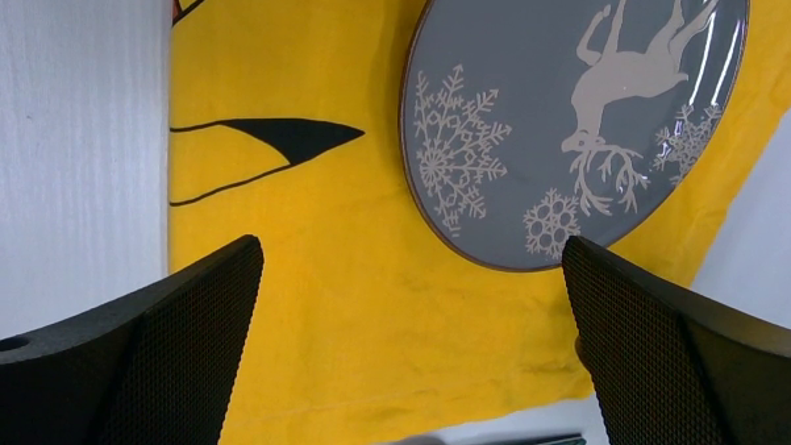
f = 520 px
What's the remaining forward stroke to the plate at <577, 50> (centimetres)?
13.9 cm
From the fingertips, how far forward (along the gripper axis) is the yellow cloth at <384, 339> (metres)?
0.043 m
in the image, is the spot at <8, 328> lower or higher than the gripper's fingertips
lower
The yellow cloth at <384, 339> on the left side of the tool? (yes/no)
yes
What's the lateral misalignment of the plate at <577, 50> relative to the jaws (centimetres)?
8.3 cm to the right
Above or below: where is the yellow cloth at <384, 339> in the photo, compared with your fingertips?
below
